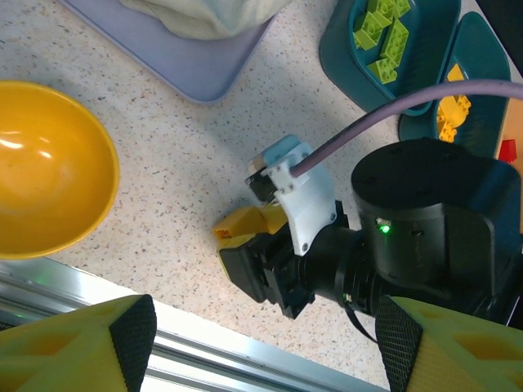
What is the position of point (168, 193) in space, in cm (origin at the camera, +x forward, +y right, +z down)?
(30.0, -8.8, -0.2)

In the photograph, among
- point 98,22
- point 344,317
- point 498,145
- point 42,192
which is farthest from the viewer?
point 498,145

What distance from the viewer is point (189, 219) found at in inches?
12.21

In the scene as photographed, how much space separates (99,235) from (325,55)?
0.318 m

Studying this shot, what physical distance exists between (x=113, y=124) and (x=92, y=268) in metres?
0.126

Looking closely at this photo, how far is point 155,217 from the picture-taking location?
0.293 metres

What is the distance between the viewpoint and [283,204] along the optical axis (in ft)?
0.707

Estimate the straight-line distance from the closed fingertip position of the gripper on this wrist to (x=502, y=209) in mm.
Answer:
105

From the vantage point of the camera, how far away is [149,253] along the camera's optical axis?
0.953 feet

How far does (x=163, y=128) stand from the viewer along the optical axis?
0.981ft

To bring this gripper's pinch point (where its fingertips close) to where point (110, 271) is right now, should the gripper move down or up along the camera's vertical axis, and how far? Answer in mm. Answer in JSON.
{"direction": "down", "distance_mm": 31}

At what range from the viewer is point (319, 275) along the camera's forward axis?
22.7 centimetres

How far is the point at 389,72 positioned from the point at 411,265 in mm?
356

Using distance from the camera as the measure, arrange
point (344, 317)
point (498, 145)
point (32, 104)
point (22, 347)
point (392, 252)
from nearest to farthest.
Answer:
point (22, 347), point (392, 252), point (32, 104), point (344, 317), point (498, 145)

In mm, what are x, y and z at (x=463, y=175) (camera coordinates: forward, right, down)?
(137, 88, -9)

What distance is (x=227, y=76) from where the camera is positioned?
328 millimetres

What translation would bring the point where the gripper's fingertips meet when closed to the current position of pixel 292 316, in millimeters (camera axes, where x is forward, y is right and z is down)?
(151, 23, 59)

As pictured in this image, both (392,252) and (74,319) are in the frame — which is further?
(392,252)

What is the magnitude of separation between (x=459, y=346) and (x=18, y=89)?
0.254m

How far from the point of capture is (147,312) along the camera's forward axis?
0.087 m

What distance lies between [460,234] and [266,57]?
0.962ft

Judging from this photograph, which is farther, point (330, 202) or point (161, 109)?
point (161, 109)

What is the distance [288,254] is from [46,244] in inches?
6.45

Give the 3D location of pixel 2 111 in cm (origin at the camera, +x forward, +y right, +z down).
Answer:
(20.8, -17.1, -5.6)

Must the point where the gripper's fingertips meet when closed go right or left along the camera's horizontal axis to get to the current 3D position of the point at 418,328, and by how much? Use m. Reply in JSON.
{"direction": "right", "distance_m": 0.034}

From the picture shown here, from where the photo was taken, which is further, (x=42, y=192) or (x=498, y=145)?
(x=498, y=145)

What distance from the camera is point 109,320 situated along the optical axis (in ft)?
0.235
